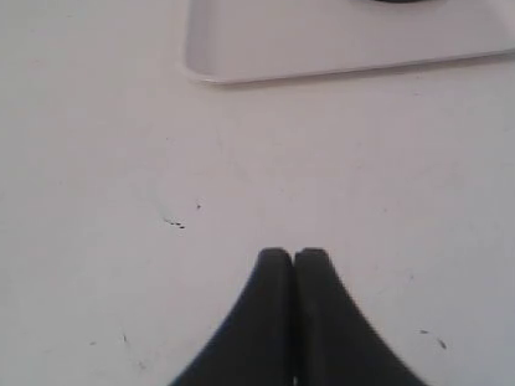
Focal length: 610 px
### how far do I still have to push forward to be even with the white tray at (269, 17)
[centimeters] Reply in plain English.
For the fingertips to be even with the white tray at (269, 17), the arm must advance 39.1 cm.

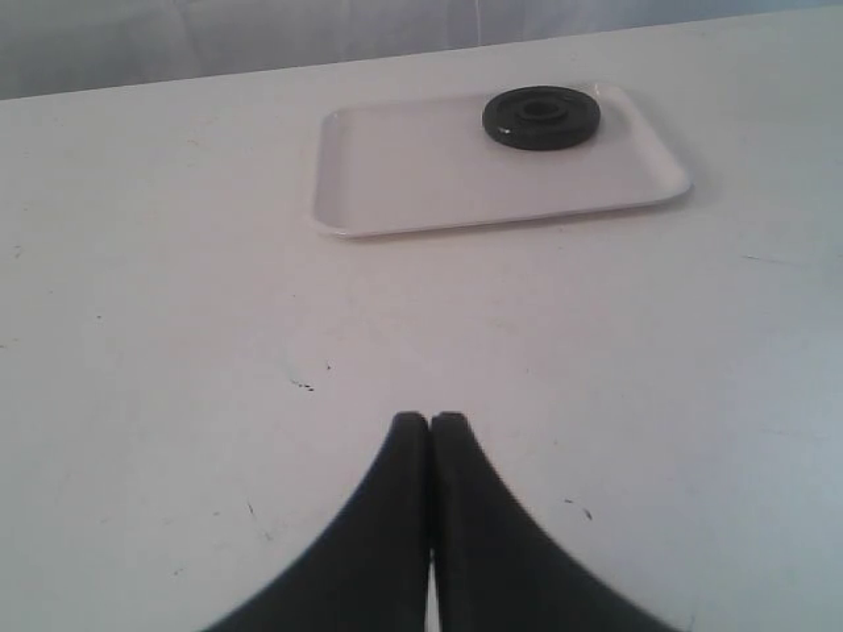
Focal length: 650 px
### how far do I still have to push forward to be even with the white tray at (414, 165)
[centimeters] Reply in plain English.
For the fingertips to be even with the white tray at (414, 165), the arm must advance 39.2 cm.

